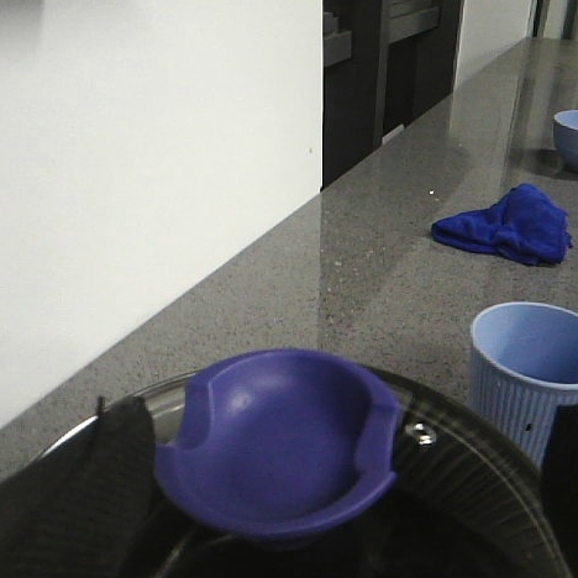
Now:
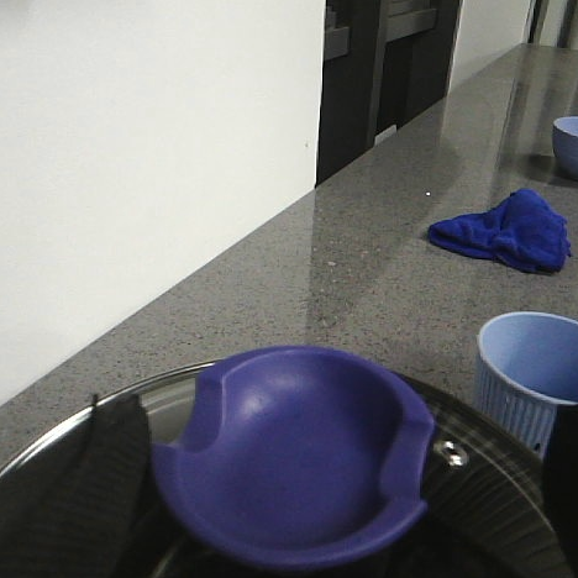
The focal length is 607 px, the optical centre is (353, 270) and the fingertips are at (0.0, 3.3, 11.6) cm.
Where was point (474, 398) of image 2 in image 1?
[470, 384]
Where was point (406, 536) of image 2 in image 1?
[380, 502]
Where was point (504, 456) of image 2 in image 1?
[471, 433]
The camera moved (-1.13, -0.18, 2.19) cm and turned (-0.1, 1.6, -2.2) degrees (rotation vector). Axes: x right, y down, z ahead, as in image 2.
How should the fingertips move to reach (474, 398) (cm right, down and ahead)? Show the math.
Match in image 1: (470, 384)
Lens distortion: small
Without the rotation = (470, 384) rotated by (0.1, -1.6, 2.2) degrees = (448, 386)
Disparity in x = 448 − 474 = -26 px
Pixels from centre = 448 − 353 = 95 px
Depth = (focal length × move right − pixels from centre × move ahead) / disparity = (607 × (-1.13) − 95 × 2.19) / (-26) = (-685.91 − 208.05) / (-26) = -893.96 / (-26) = 34.4 cm
Right of the camera = (x − centre x) × depth / focal length = (474 − 353) × 34.4 / 607 = 6.9 cm
Down from the camera = (y − centre y) × depth / focal length = (398 − 270) × 34.4 / 607 = 7.3 cm
Offset = (right, down, depth) − fingertips = (6.9, 7.3, 34.4) − (0.0, 3.3, 11.6) = (6.9, 4.0, 22.8) cm
Between the fingers? no
